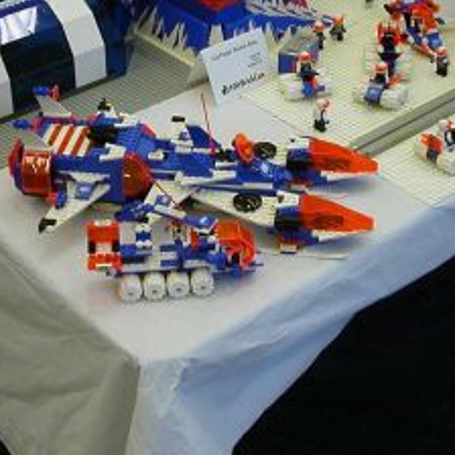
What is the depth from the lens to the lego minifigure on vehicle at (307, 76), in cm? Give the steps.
Edges: (279, 86), (329, 86)
Real size across the line of sight ≈ 6.7 cm
Size in pixels = 329 − 279 = 50 px
Focal length ≈ 1080 px
Distance from the camera = focal length × real size / size in pixels = 1080 × 6.7 / 50 = 144.7 cm
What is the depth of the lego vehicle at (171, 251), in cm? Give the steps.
Edges: (86, 255), (257, 248)
Real size across the line of sight ≈ 17.7 cm
Size in pixels = √((257 − 86)² + (255 − 248)²) = 171 px
Distance from the camera = focal length × real size / size in pixels = 1080 × 17.7 / 171 = 111.8 cm
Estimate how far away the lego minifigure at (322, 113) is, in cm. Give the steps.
Edges: (322, 98), (320, 133)
Real size across the line of sight ≈ 4.4 cm
Size in pixels = √((322 − 320)² + (133 − 98)²) = 35 px
Distance from the camera = focal length × real size / size in pixels = 1080 × 4.4 / 35 = 135.8 cm
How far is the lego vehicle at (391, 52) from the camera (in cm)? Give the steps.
Edges: (389, 21), (389, 82)
Real size across the line of sight ≈ 8.4 cm
Size in pixels = 82 − 21 = 61 px
Distance from the camera = focal length × real size / size in pixels = 1080 × 8.4 / 61 = 148.7 cm
